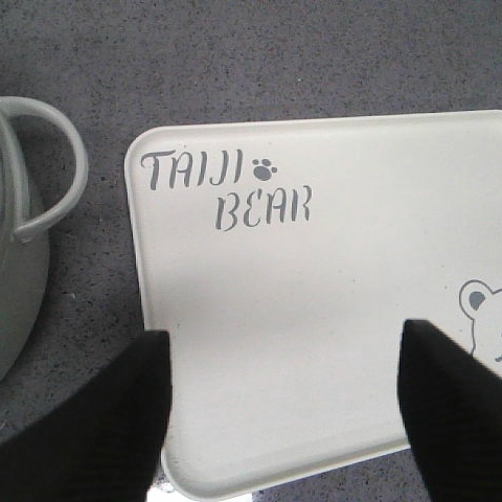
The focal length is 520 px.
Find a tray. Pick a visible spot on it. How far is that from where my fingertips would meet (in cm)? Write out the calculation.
Where the fingertips would meet: at (281, 357), depth ≈ 12.0 cm
Tray: at (291, 240), depth ≈ 40.3 cm
Ahead = object depth − fingertip depth = 40.3 − 12.0 = 28.3 cm
Right of the fingertips ≈ 0.8 cm
Down from the fingertips ≈ -2.1 cm
Distance = √(ahead² + right² + down²) = √(28.3² + 0.8² + (-2.1)²) = 28.4 cm
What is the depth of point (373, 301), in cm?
40.7
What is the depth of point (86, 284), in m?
0.354
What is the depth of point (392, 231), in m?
0.430
